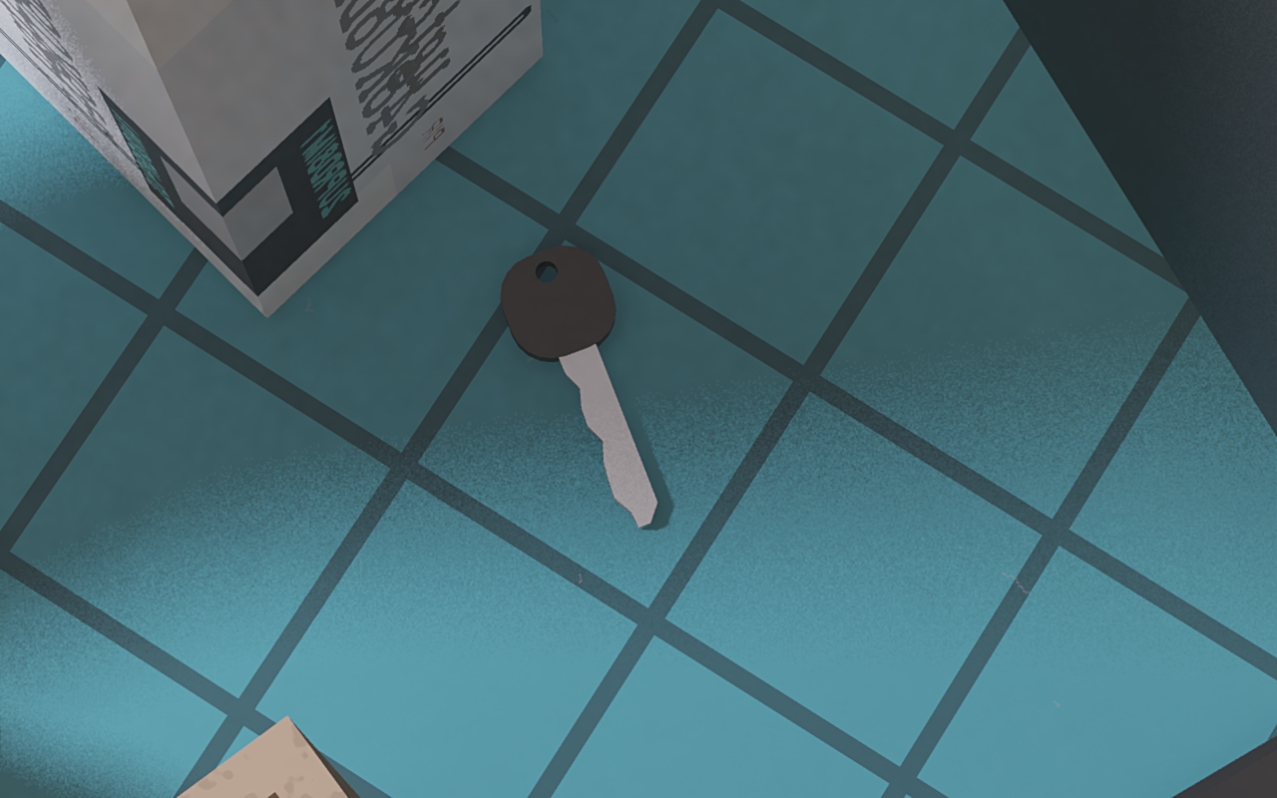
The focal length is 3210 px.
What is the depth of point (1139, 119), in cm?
46.2
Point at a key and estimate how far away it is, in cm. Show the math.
Location: (573, 340)
Edges: (538, 252), (644, 526)
Apparent span = sqrt((644 - 538)^2 + (526 - 252)^2) = 294 px
True span: about 5.3 cm
Distance from the camera = focal length * true span / apparent span = 3210 * 5.3 / 294 = 57.9 cm
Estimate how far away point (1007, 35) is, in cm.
58.8
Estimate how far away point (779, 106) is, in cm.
58.5
